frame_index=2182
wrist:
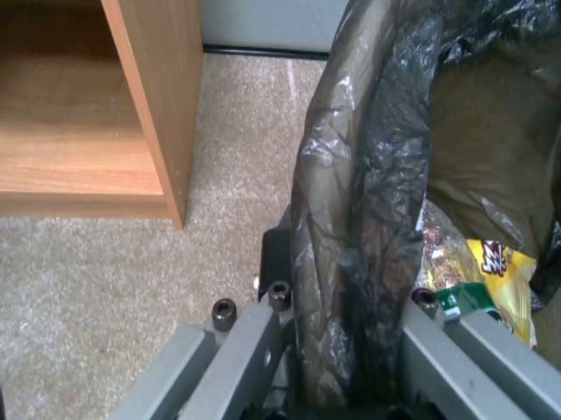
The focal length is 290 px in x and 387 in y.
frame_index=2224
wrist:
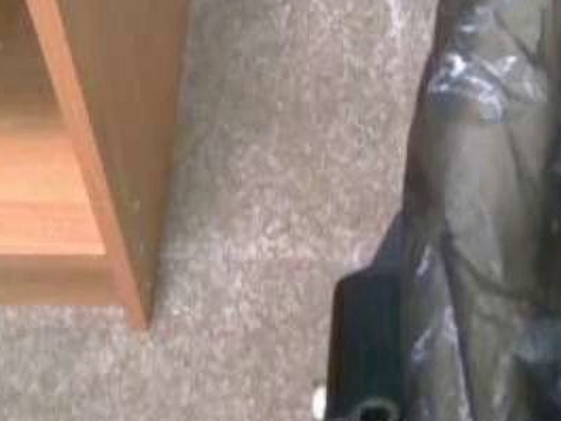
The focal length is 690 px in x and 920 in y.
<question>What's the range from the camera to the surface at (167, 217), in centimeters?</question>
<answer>~56.5 cm</answer>
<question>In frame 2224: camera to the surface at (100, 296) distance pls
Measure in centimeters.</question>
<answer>~52.2 cm</answer>
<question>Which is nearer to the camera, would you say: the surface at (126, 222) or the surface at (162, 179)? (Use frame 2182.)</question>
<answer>the surface at (162, 179)</answer>
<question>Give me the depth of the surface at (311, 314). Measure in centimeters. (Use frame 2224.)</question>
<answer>~52.1 cm</answer>
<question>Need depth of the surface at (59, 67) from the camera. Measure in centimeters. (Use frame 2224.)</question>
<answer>~35.5 cm</answer>
